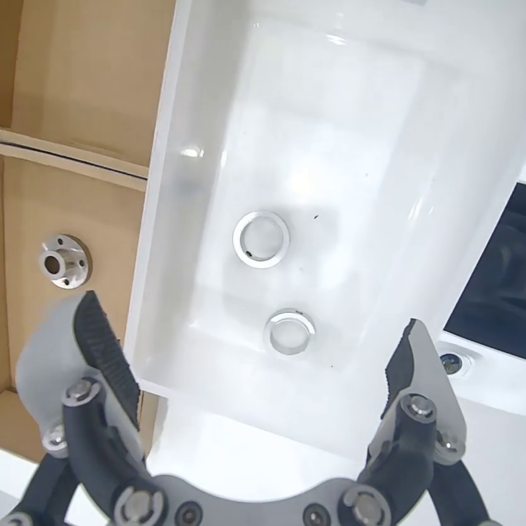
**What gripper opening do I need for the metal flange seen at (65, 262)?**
About 5.7 centimeters across.

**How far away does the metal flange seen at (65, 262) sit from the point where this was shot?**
Estimated at 29.4 centimeters.

